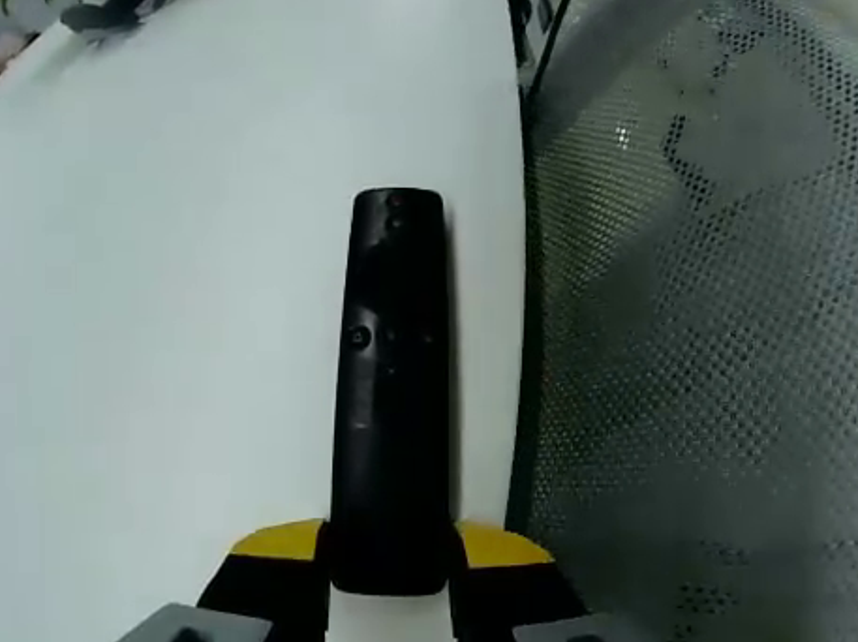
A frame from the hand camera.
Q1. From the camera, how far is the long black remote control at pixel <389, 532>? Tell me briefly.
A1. Maybe 10.6 cm.

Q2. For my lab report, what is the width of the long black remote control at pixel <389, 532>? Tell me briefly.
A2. Approximately 3.5 cm.

